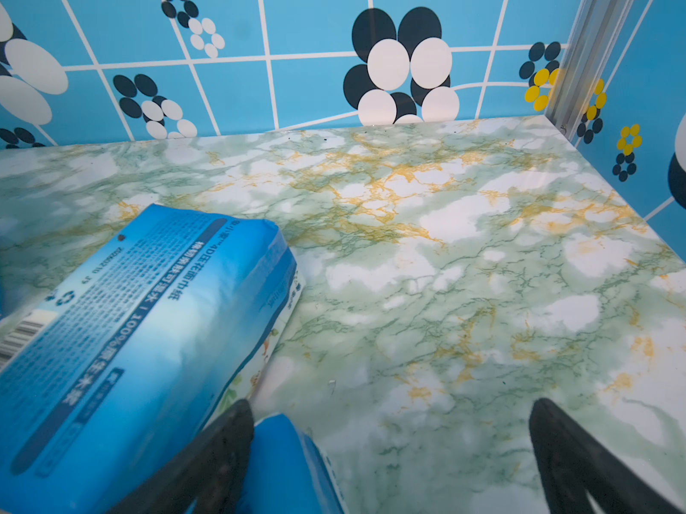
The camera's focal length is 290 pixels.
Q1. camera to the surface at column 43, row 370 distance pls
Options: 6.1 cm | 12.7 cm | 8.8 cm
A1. 12.7 cm

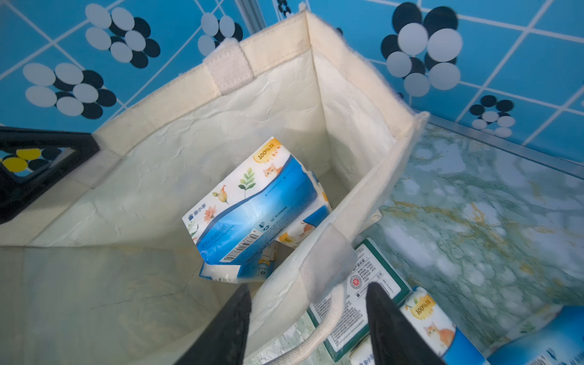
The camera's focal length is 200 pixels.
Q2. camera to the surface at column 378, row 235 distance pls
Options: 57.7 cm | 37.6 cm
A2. 37.6 cm

